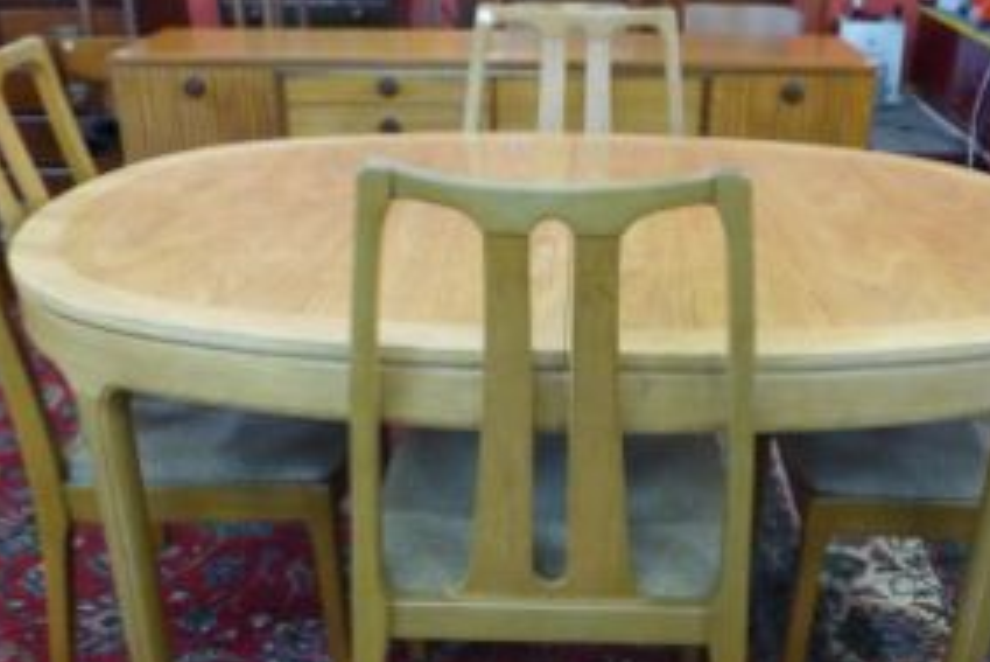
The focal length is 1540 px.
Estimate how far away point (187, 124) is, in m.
3.53
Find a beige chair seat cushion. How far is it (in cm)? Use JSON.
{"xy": [648, 502], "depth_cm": 206.8}
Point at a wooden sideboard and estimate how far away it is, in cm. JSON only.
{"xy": [435, 78], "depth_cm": 349.1}
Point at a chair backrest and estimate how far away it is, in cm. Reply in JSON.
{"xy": [12, 201], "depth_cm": 222.7}
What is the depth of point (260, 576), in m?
2.75
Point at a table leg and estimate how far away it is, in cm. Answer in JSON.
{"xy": [134, 572], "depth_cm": 208.8}
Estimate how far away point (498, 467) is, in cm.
179.6
